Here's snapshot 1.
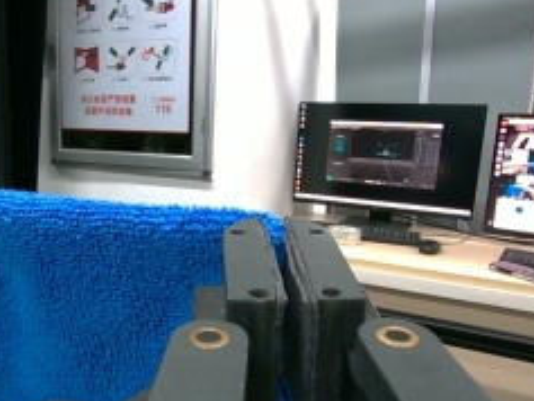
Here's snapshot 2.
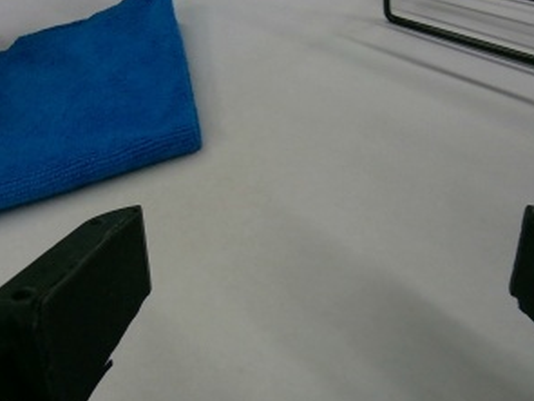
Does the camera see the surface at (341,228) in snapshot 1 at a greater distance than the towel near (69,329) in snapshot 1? yes
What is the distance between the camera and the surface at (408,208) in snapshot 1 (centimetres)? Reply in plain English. I'd estimate 167 cm.
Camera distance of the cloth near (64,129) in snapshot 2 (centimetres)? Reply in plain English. It's roughly 22 cm from the lens.
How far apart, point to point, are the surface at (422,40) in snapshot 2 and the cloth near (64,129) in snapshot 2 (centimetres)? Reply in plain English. My estimate is 21 cm.
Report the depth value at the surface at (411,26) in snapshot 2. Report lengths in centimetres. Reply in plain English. The depth is 22 cm.
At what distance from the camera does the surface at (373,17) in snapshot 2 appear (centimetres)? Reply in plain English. I'd estimate 24 cm.
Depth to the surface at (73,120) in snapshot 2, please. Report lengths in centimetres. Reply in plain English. 23 cm or so.
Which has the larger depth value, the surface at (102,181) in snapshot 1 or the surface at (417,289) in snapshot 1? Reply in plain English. It's the surface at (102,181) in snapshot 1.
